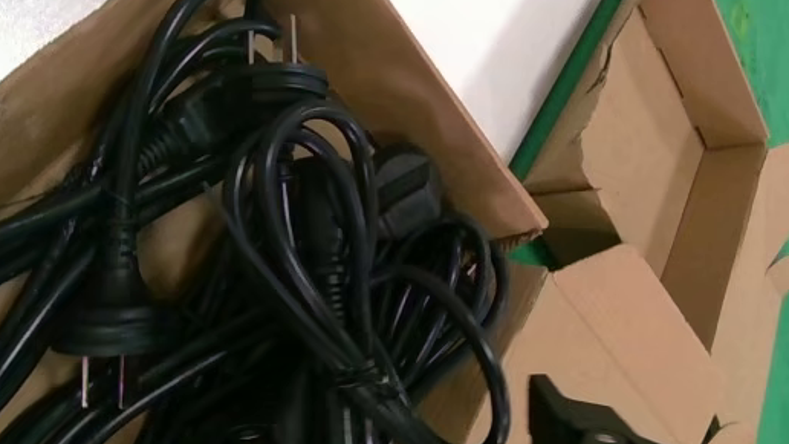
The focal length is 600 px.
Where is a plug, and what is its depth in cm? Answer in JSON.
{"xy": [407, 175], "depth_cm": 25.8}
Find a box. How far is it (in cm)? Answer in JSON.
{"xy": [19, 147], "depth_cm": 18.2}
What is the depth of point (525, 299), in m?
0.296
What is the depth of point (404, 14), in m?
0.329
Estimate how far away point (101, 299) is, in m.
0.181
